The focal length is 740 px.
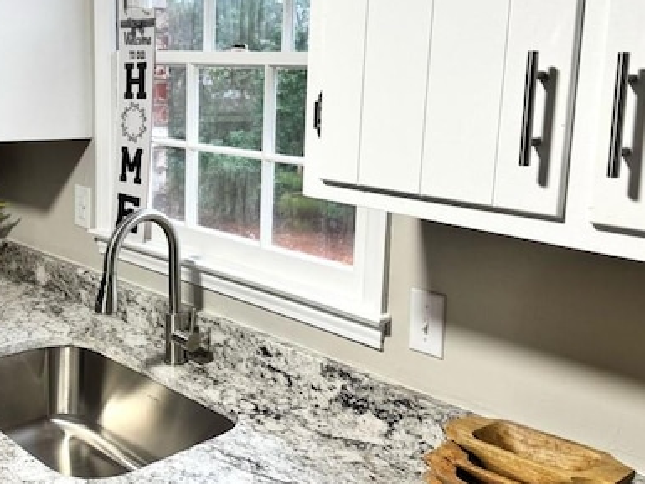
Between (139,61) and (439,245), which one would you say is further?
(139,61)

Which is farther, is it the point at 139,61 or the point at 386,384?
the point at 139,61

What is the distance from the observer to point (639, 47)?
31.1 inches

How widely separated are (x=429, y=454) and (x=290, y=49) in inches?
36.2

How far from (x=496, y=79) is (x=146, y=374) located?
1113 mm

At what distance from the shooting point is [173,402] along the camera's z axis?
1.63 metres

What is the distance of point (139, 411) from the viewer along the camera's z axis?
1728 millimetres

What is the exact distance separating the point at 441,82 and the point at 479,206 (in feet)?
0.55

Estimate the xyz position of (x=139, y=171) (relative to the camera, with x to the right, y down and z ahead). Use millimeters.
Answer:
(-488, -188, 1934)

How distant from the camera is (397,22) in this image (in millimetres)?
991

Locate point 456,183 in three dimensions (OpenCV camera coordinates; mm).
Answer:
(174, -77, 971)

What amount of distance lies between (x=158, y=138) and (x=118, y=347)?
57cm

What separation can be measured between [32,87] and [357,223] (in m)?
1.05

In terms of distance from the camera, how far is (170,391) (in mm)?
1631

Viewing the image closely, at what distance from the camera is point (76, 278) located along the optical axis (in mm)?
2144

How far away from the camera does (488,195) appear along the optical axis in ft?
3.09

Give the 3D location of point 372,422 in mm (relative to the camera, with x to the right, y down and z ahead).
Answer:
(94, 342, 1443)

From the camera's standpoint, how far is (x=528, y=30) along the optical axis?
2.86ft

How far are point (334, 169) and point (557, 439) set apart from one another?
0.54 m

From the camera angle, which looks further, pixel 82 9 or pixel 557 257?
pixel 82 9

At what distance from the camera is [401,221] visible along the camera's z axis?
4.61 feet

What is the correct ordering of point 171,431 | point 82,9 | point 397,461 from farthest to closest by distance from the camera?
point 82,9
point 171,431
point 397,461

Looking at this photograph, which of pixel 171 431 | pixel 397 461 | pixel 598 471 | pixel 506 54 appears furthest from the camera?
pixel 171 431
